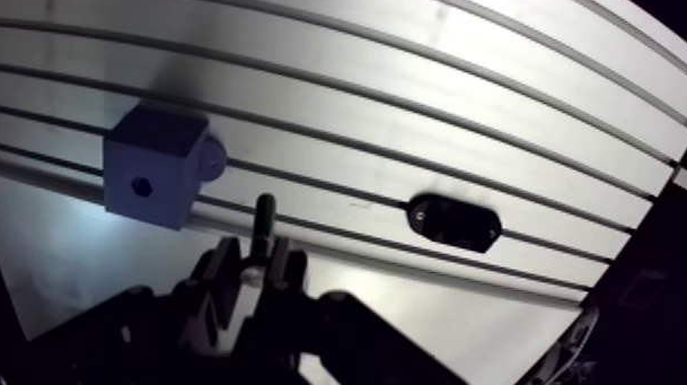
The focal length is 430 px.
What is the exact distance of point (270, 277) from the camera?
14.1cm

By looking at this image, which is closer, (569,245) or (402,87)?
(402,87)

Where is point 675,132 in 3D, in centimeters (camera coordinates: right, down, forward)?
(36.5, -7.0, 37.0)

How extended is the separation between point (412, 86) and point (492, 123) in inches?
3.28

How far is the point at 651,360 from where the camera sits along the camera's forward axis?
2.23 metres

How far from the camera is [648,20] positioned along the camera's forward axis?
0.31 m

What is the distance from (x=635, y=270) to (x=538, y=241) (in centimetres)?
185.0

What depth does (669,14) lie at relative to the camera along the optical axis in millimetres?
317

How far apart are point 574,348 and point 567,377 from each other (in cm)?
193.7

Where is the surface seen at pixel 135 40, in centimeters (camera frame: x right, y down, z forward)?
(-18.3, -13.8, 33.6)

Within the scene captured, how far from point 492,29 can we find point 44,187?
1.576ft

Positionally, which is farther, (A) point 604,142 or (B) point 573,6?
(A) point 604,142

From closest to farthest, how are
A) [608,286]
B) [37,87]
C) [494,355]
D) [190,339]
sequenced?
[190,339] < [37,87] < [494,355] < [608,286]

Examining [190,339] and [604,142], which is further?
[604,142]

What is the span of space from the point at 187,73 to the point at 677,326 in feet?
9.84

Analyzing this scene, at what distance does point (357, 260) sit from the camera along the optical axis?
45.8 cm

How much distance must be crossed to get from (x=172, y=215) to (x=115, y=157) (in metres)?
0.07

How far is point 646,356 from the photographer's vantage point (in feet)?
7.22

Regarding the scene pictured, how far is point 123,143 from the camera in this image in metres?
0.31

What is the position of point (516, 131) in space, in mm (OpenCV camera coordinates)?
(161, -58, 379)

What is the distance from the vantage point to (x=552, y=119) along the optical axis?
1.215ft

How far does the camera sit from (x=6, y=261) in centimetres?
46.2

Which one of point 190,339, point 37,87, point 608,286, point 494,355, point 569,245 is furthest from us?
point 608,286
